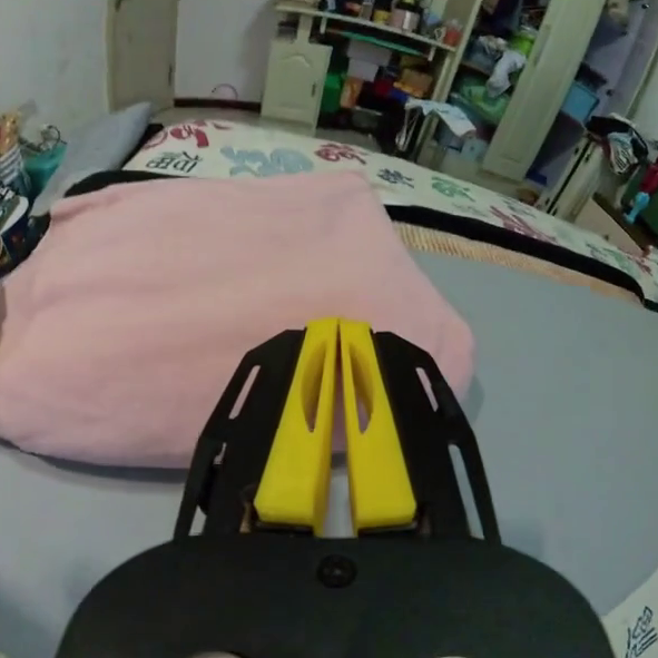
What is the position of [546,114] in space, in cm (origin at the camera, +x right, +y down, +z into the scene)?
(191.9, -191.7, 197.4)

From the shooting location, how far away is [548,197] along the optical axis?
2.20 metres

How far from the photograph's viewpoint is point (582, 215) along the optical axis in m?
1.64

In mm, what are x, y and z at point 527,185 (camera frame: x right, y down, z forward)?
(1992, -1451, 2578)

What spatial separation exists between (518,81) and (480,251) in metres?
2.61

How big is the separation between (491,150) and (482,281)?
8.908 feet

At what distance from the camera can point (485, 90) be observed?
198.2cm

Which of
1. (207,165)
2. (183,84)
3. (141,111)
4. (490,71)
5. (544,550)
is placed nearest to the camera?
(544,550)

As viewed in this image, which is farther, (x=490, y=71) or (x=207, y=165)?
(x=490, y=71)

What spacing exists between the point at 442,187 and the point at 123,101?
2796 millimetres

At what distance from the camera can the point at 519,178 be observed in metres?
2.52

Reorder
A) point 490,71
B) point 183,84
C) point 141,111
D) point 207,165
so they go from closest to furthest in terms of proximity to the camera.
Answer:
point 207,165, point 141,111, point 490,71, point 183,84

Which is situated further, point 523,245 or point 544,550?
point 523,245

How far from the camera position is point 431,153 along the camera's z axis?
2426 mm

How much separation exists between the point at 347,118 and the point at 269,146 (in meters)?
2.56

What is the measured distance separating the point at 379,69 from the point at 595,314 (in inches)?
112.28

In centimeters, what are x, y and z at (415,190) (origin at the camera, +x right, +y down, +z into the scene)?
(21.0, -33.6, 70.0)

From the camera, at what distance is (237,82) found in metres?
2.57

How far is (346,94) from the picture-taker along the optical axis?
94.49 inches

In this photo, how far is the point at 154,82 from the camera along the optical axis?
2.18 meters

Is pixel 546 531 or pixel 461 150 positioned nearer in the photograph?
pixel 546 531

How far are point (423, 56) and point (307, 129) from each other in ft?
3.92

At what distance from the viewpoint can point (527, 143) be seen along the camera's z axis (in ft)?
7.31
